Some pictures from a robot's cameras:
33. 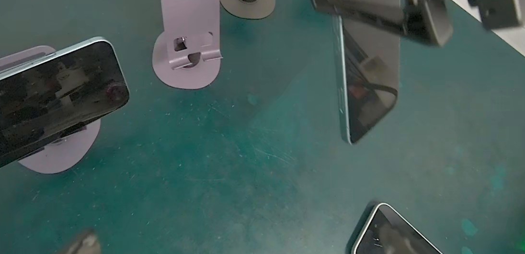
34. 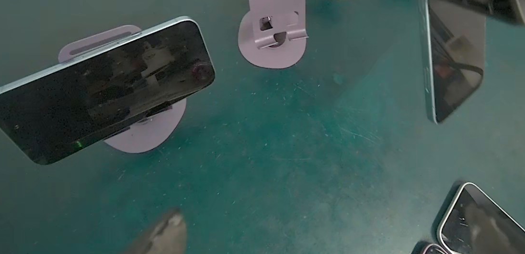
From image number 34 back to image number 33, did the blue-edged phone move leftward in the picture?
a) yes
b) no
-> a) yes
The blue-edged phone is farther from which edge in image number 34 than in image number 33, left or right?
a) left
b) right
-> a) left
